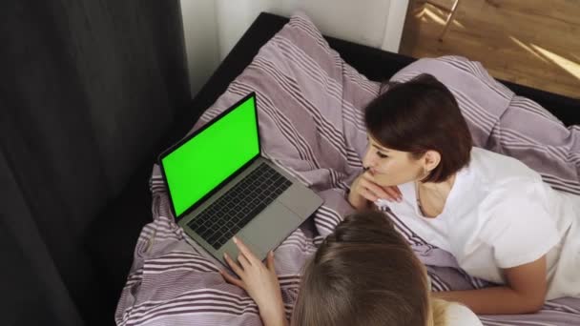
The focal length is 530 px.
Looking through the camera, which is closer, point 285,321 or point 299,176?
point 285,321

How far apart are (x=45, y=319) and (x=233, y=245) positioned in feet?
1.28

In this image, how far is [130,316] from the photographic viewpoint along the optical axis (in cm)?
103

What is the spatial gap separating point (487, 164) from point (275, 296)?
0.52m

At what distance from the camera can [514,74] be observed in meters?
2.40

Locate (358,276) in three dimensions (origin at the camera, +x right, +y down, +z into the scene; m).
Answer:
(0.09, 0.15, 0.71)

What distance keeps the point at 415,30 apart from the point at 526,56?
0.52m

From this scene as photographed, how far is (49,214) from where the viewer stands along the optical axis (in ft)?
3.22

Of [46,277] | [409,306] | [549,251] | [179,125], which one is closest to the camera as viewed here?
[409,306]

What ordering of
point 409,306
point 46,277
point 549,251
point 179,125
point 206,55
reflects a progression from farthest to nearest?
1. point 206,55
2. point 179,125
3. point 549,251
4. point 46,277
5. point 409,306

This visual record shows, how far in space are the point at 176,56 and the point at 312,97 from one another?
379mm

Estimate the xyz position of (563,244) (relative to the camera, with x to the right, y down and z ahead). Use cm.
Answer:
(59, 18, 116)

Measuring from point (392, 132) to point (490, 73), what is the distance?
159cm

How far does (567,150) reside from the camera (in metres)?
1.45

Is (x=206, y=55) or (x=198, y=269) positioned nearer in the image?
(x=198, y=269)

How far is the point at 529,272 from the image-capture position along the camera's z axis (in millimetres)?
1076

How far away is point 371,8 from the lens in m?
1.70

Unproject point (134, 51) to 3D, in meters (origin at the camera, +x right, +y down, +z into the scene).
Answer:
(-0.34, -0.24, 1.17)

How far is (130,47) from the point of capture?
115cm

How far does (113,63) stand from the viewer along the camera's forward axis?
1.10m

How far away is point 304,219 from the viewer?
1.24 metres

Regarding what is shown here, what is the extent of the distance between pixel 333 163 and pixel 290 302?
0.48 metres

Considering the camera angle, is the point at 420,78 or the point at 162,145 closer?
the point at 420,78
